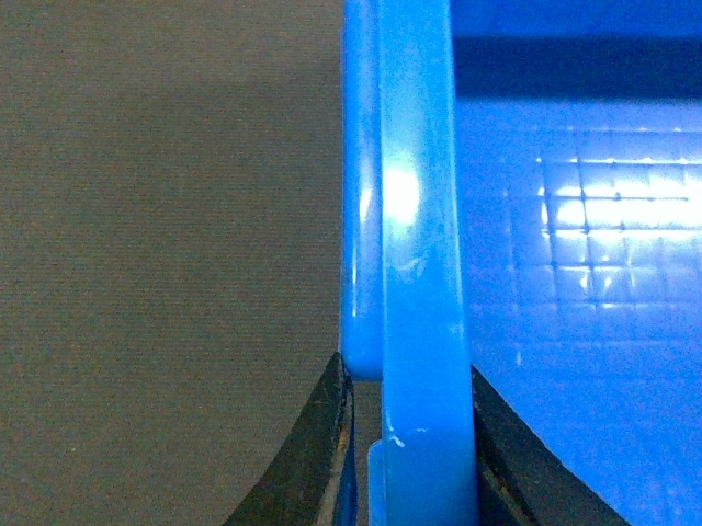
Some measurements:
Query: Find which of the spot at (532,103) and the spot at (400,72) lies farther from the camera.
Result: the spot at (532,103)
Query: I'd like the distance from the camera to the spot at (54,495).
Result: around 212 mm
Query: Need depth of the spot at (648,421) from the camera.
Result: around 229 mm
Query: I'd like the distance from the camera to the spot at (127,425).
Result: around 223 mm
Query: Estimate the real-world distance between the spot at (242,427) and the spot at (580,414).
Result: around 173 mm
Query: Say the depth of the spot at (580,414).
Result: around 228 mm
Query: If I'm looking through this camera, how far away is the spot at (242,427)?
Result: around 224 mm
